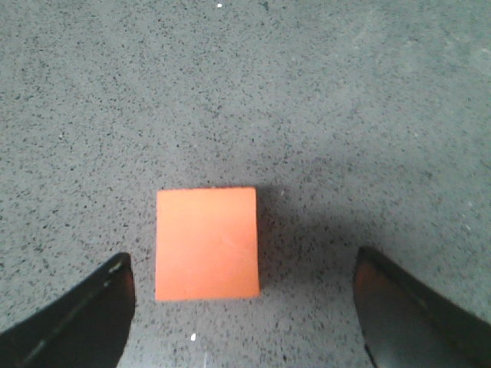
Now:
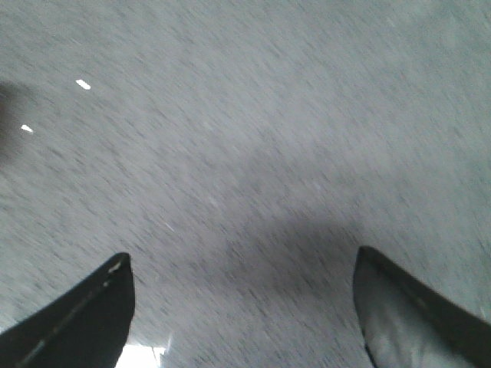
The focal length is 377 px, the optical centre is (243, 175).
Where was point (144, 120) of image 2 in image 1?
[70, 207]
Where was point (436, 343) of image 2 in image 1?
on the gripper
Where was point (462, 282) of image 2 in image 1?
hidden
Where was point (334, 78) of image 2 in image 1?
[281, 132]
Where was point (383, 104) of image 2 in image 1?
[340, 154]
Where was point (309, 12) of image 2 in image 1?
[249, 62]
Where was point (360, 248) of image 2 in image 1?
on the gripper
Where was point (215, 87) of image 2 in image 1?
[149, 158]
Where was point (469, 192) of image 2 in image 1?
[449, 246]
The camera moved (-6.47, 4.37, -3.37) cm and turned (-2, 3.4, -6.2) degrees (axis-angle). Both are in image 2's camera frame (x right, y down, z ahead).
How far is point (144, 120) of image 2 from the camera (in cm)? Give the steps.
In image 1: (70, 207)
Lens distortion: small
Corrected for the turn = (70, 207) rotated by (2, -3.4, 6.2) degrees = (41, 174)
Parallax in x = 41 - 144 = -103 px
Pixels from centre = 41 - 243 = -202 px
Depth = (focal length * move right - pixels from centre * move ahead) / parallax = (377 * (-6.47) - (-202) * (-3.37)) / (-103) = (-2439.19 - 680.74) / (-103) = -3119.93 / (-103) = 30.3 cm
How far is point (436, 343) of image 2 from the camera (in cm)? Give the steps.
In image 1: it moves with the camera, so can't triangulate
Estimated depth ~ 7.1 cm
